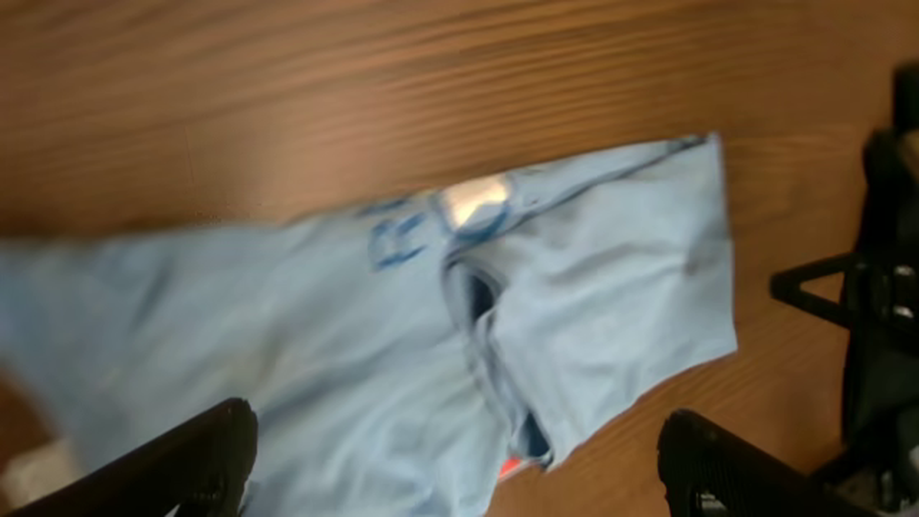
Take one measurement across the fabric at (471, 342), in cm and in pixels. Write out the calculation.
Real span ≈ 45.7 cm
Edges: (44, 409), (731, 303)
Apparent span = √((731 - 44)² + (409 - 303)²) = 695 px
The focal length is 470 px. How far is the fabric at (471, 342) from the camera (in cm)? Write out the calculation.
Distance = focal length × real span / apparent span = 470 × 45.7 / 695 = 30.9 cm
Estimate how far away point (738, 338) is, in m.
0.43
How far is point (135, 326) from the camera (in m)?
0.22
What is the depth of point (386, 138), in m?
0.28
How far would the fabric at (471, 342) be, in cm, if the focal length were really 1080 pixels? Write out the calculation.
Distance = focal length × real span / apparent span = 1080 × 45.7 / 695 = 71.0 cm
